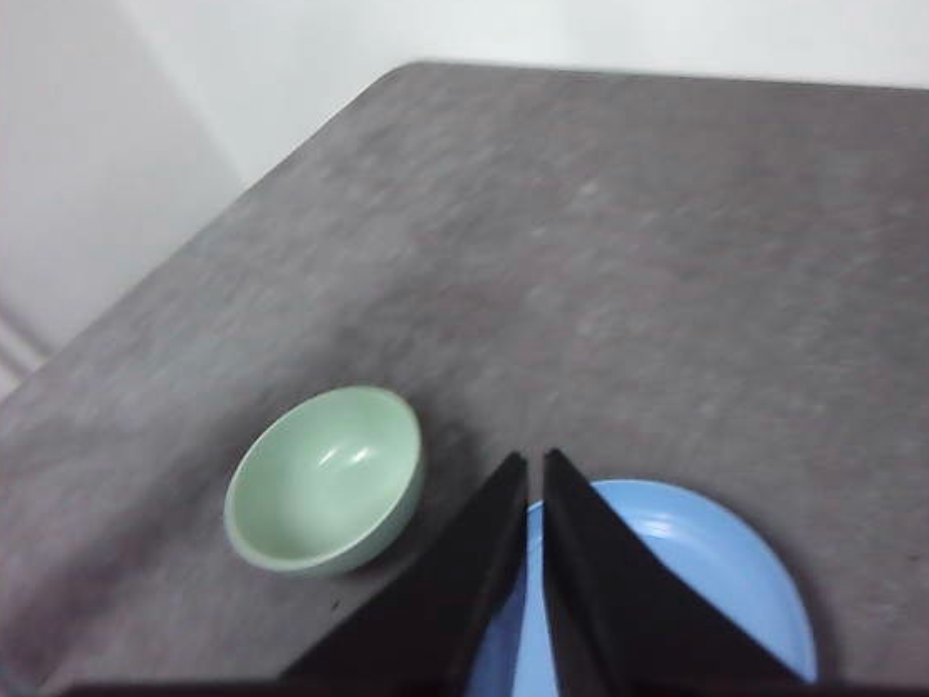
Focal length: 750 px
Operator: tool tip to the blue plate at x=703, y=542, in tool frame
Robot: right 9.9 centimetres, down 21.9 centimetres and forward 25.2 centimetres
